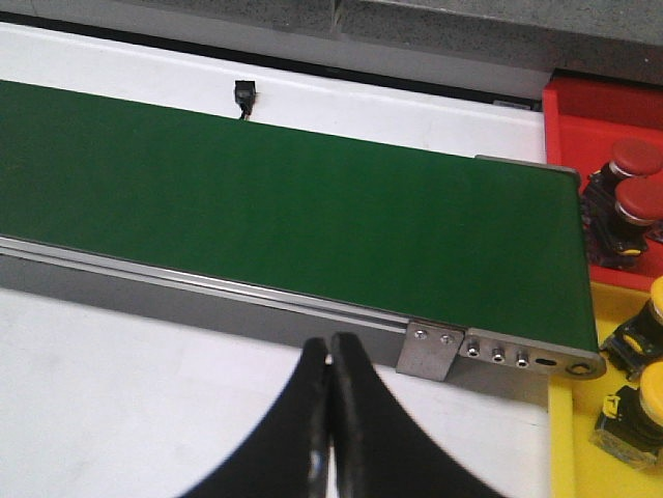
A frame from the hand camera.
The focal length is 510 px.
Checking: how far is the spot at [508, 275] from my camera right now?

Roughly 0.324m.

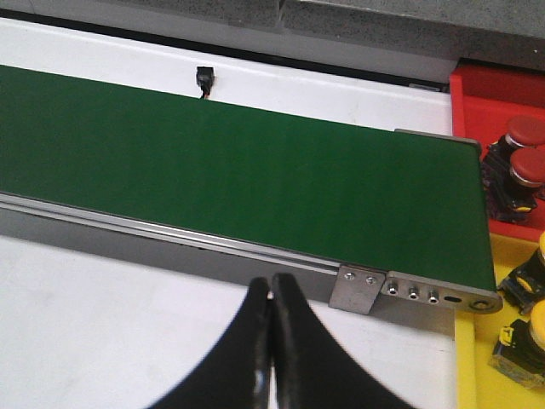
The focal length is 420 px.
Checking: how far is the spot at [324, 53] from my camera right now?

Roughly 0.546m.

